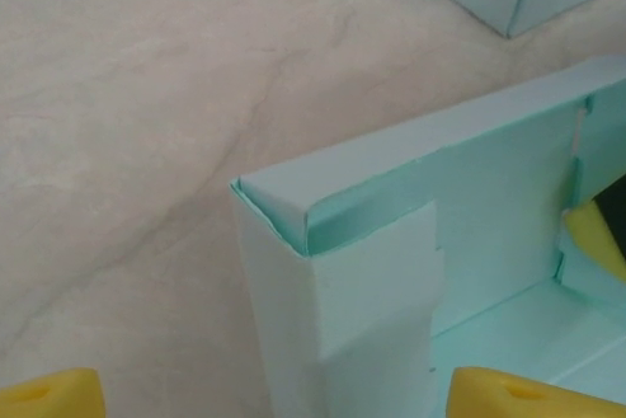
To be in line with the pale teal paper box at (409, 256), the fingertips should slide 3.2 cm right.
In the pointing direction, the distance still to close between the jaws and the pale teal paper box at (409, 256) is 3.3 cm.
